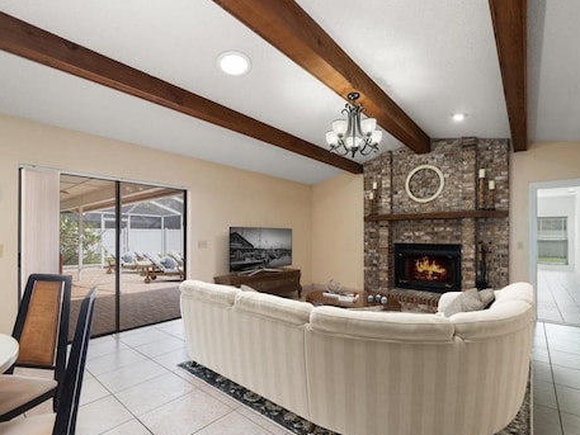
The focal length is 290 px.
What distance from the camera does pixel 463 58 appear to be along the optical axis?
2463 millimetres

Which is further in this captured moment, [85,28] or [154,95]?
[154,95]

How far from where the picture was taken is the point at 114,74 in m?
2.63

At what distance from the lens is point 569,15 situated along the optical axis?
1.83 meters

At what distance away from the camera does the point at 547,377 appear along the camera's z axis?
227cm

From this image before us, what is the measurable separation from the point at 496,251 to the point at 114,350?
5.23 meters

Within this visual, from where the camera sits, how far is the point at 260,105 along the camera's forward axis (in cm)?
348

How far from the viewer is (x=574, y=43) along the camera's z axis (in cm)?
203

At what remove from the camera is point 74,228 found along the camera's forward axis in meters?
4.53

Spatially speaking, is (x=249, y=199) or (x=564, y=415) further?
(x=249, y=199)

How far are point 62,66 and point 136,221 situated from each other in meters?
6.34

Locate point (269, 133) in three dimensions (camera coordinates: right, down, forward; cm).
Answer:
(-24, -109, 400)

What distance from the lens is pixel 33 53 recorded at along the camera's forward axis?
89.2 inches

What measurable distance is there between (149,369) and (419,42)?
362 cm

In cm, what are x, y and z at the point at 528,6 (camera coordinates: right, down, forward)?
(154, -134, 185)

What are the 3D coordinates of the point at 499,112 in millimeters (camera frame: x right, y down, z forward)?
(2556, -1263, 3436)

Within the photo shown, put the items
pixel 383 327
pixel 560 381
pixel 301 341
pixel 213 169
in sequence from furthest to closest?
pixel 213 169 > pixel 560 381 > pixel 301 341 > pixel 383 327

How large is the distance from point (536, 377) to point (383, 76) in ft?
10.1

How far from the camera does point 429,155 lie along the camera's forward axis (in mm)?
4916

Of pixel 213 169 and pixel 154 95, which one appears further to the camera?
pixel 213 169

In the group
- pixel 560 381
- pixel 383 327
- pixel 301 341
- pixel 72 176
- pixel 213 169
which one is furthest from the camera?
pixel 213 169

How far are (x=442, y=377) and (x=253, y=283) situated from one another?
151 inches

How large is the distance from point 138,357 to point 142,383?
2.06 feet
